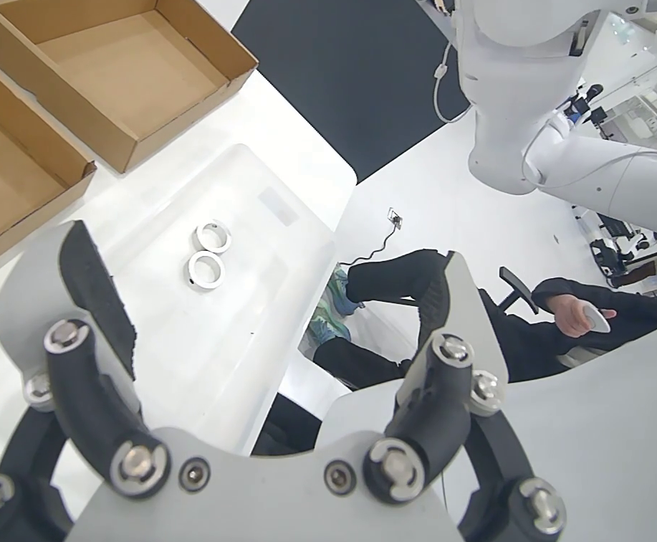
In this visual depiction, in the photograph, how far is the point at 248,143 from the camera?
55.8 centimetres

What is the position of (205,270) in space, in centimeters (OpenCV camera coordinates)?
(-15.5, 0.1, 42.1)

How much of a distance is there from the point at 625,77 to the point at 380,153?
6544mm

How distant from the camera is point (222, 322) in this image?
41.2cm

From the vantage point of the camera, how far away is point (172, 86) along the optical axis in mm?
477

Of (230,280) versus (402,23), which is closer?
(230,280)

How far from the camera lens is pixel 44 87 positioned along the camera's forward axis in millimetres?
309

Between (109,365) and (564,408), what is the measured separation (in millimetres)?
405

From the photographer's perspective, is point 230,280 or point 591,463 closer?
point 591,463

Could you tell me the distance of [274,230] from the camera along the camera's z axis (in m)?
0.487

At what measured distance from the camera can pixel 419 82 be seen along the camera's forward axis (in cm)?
105.5

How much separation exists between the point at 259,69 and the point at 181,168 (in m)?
0.916

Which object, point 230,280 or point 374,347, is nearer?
point 230,280

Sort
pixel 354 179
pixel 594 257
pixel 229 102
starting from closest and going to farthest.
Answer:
pixel 229 102 < pixel 354 179 < pixel 594 257

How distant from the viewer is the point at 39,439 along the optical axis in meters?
0.064

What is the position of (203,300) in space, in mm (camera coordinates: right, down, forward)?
(-151, 37, 404)

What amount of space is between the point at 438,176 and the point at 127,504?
350.8cm

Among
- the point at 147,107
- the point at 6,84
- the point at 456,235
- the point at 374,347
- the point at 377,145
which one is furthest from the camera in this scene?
the point at 456,235

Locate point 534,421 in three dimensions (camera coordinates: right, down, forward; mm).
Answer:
(193, 141, 362)

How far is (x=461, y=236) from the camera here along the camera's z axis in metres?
3.096

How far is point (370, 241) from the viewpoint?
210.3 centimetres

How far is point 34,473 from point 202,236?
396 mm

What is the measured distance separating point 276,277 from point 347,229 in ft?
4.922
